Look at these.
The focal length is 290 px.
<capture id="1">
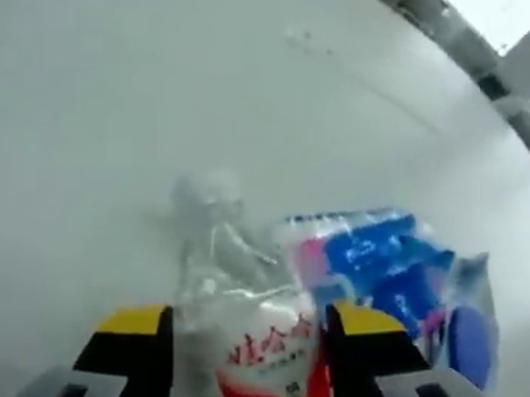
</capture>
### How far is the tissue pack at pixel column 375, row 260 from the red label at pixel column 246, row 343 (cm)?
11.8 centimeters

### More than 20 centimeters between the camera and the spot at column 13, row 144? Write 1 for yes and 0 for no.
0

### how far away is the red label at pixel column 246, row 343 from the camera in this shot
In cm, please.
8.5 centimeters

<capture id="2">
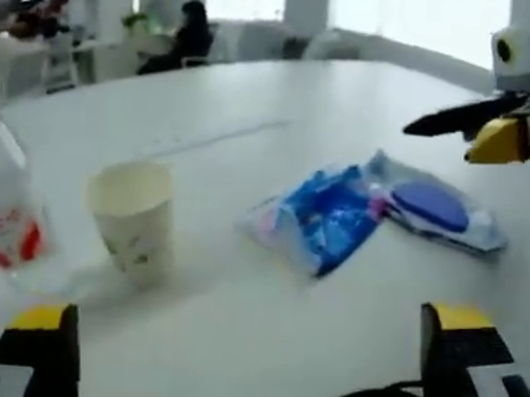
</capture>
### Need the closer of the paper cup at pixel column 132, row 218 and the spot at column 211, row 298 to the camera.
the paper cup at pixel column 132, row 218

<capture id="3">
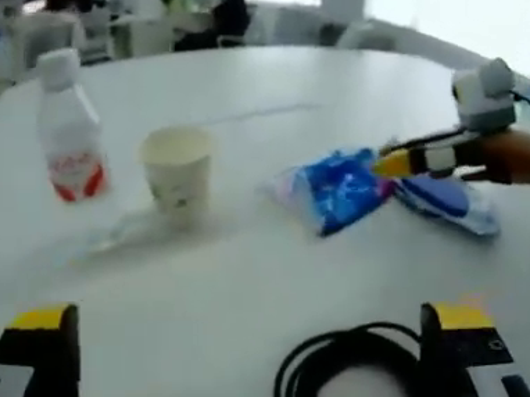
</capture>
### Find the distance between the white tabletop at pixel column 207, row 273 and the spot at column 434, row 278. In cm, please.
21.8 centimeters

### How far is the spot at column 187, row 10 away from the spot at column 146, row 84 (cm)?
277.0 centimeters

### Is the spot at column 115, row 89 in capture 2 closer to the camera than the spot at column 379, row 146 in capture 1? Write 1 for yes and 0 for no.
0

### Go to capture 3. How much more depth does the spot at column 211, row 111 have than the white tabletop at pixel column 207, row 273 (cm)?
26.6 centimeters

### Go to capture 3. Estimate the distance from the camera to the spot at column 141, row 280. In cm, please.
22.5 centimeters

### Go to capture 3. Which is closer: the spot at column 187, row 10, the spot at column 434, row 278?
the spot at column 434, row 278

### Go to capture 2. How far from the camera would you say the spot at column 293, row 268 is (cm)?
24.8 centimeters

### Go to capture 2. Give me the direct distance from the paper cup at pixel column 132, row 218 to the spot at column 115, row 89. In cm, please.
71.6 centimeters

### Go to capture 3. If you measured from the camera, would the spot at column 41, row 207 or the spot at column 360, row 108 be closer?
the spot at column 41, row 207

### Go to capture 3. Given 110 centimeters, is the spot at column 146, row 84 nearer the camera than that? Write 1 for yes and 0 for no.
1

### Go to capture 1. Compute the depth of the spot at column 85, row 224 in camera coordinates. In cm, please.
12.8 centimeters

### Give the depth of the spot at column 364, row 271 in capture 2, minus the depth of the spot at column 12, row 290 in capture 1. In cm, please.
15.3 centimeters

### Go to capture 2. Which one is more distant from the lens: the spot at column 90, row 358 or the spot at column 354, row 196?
the spot at column 354, row 196

